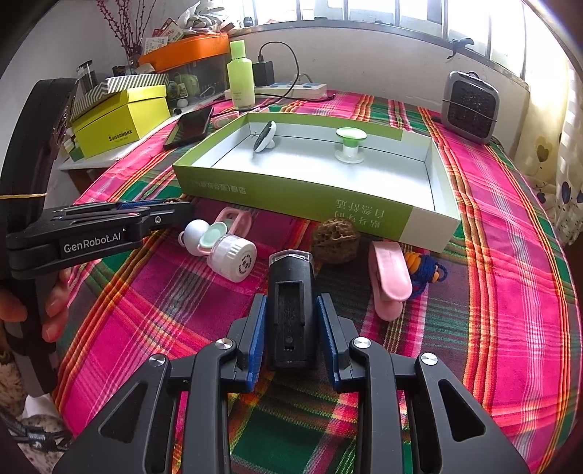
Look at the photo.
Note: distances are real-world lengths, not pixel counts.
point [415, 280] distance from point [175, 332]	15.3 centimetres
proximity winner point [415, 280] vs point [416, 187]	Point [415, 280]
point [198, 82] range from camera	48.2 centimetres
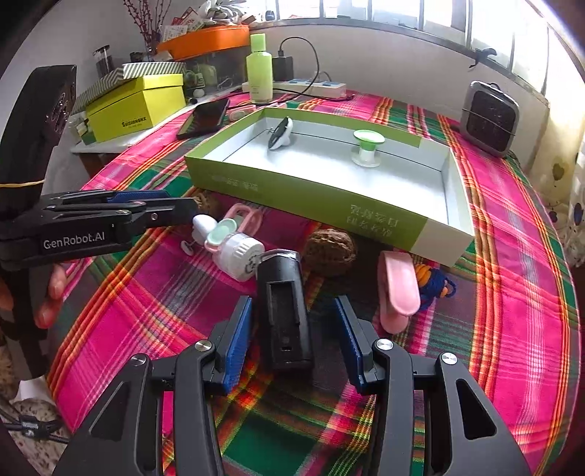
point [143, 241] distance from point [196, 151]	9.6 centimetres
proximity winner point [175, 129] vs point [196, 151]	Point [196, 151]
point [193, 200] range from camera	14.6 centimetres
